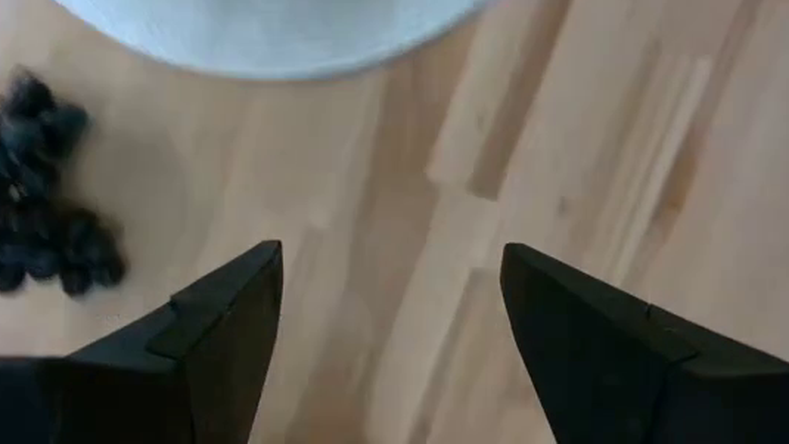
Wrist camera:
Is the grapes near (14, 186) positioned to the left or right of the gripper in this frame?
Left.

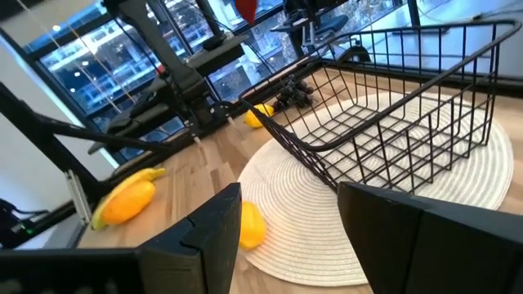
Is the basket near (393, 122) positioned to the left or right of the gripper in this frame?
Right.

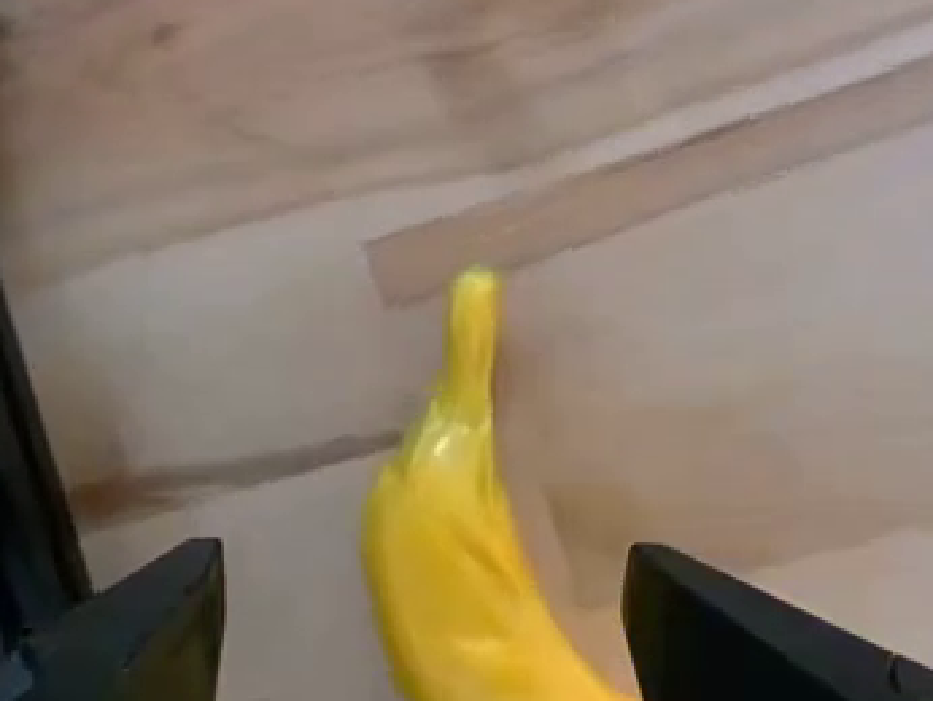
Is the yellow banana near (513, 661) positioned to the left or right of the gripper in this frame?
Right.

